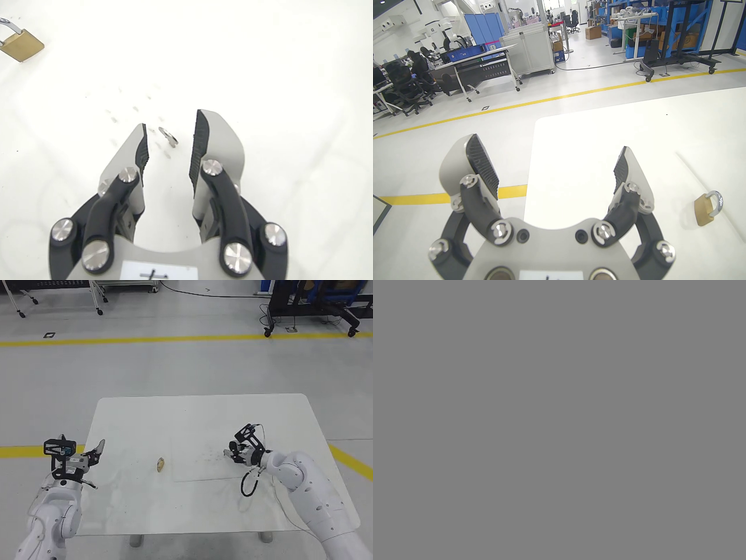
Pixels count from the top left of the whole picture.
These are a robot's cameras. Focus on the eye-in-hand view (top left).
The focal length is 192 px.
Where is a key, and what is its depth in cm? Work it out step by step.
Location: (170, 136)
Opposite edges: (162, 127), (176, 145)
Size in the image = sqrt((176 - 162)^2 + (145 - 127)^2) = 23 px
Actual size: about 2.0 cm
Distance from the camera = focal length * actual size / size in the image = 192 * 2.0 / 23 = 16.7 cm
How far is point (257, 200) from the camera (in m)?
0.137
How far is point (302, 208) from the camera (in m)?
0.128
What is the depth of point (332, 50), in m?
0.152
